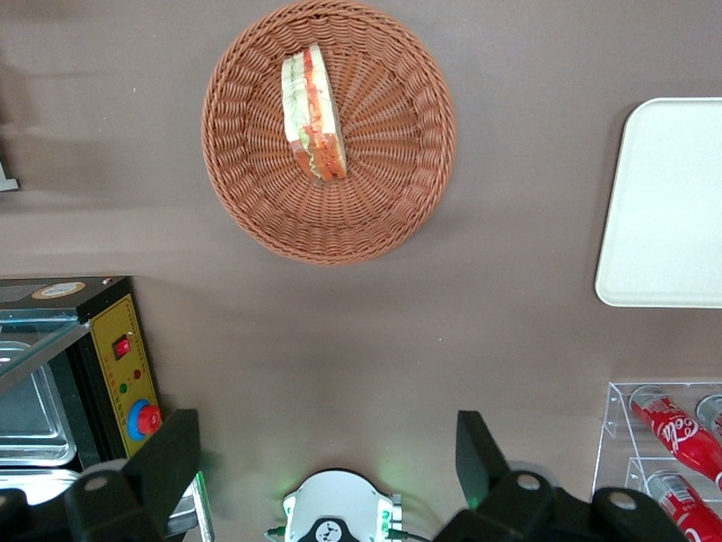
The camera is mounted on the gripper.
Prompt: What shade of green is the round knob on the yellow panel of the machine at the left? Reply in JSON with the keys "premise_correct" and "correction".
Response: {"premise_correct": false, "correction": "The round knob is red with a blue ring around its base, not green."}

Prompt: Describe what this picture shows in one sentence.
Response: A robot's view looks down on a gray surface with a wrapped sandwich in a round wicker basket, a white tray, a black and yellow oven-like machine, and red bottles in a clear holder, with black gripper parts along the bottom edge.

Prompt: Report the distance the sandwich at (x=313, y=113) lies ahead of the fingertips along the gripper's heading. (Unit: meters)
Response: 0.310 m

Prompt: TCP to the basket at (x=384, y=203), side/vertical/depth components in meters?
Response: 0.040 m to the right, then 0.078 m up, then 0.419 m forward

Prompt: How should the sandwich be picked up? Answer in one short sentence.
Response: Grip it gently across its narrow width so the soft bread and filling aren't crushed.

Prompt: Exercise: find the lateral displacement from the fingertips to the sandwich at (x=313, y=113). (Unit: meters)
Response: 0.038 m to the left

